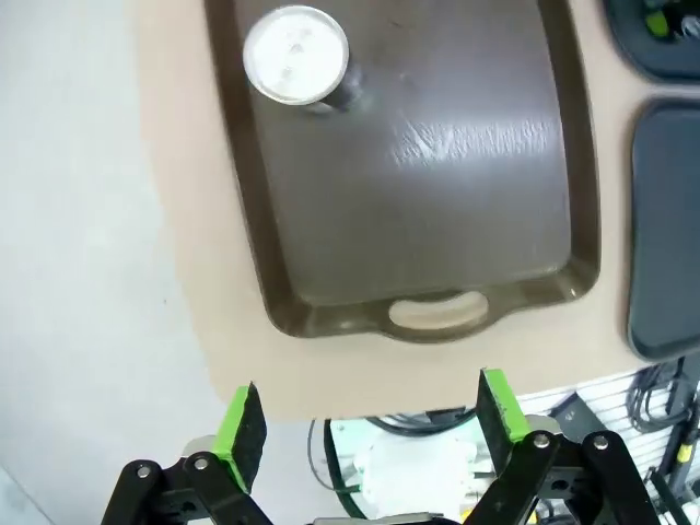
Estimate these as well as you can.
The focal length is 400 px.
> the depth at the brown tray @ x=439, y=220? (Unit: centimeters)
approx. 31.8cm
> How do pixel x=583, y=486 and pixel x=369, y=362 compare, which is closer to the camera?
pixel x=583, y=486
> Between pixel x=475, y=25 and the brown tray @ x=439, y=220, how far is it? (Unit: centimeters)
approx. 16.5cm
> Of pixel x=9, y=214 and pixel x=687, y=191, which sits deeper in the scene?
pixel x=9, y=214
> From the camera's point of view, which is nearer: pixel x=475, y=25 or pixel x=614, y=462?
pixel x=614, y=462
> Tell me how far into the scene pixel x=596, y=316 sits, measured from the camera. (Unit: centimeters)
approx. 33.7cm
